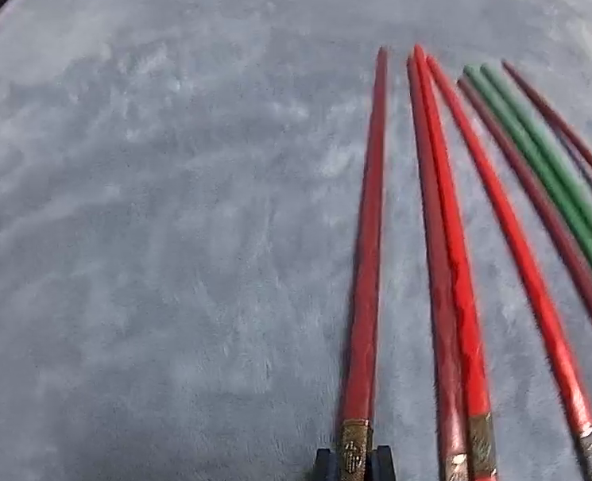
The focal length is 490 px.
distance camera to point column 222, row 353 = 0.149 m
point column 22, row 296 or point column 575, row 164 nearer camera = point column 22, row 296
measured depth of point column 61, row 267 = 0.164 m
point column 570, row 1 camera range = 0.344 m
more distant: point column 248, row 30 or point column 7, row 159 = point column 248, row 30
